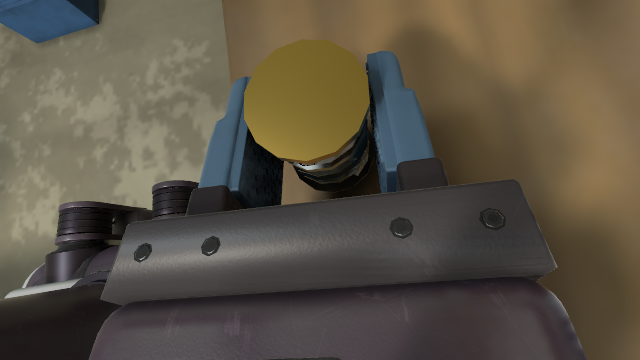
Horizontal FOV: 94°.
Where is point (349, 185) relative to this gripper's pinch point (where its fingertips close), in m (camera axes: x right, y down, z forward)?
(0.014, 0.036, 0.015)

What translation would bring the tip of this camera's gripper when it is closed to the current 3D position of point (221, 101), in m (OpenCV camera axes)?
(-0.405, -0.289, 1.108)

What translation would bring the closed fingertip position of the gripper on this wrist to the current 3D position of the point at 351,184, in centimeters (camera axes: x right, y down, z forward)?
(1.5, 3.5, 1.5)

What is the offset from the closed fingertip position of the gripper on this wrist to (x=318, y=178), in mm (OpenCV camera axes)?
(-1, 32, 0)

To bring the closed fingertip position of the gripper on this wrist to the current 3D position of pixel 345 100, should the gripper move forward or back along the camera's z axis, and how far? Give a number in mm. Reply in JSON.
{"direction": "back", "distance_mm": 38}

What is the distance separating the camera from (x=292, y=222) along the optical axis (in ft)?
0.226

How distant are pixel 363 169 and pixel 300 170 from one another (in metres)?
0.036

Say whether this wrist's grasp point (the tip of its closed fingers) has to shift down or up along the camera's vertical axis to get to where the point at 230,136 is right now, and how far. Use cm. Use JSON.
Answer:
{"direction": "down", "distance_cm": 1.9}

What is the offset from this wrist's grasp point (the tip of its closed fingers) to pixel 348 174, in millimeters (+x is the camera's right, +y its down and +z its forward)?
(13, 31, 5)

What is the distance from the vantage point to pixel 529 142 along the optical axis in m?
0.149

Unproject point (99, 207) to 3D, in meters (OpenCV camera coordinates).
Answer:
(-0.475, 0.059, 0.648)

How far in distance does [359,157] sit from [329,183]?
0.026 metres

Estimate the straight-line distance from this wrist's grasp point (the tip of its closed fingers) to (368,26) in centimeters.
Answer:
8.1

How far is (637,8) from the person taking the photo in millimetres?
151

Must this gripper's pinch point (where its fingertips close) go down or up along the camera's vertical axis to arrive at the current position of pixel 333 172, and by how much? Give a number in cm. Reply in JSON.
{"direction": "down", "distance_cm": 3.0}

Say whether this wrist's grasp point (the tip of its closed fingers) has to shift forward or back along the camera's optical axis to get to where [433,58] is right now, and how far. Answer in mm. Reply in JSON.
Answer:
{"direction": "forward", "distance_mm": 39}

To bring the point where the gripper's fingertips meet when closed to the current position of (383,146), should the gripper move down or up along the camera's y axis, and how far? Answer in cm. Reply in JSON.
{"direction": "down", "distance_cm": 2.4}

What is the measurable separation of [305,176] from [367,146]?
3.1cm

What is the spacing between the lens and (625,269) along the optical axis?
0.434 ft

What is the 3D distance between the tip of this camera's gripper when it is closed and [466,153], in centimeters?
8.2
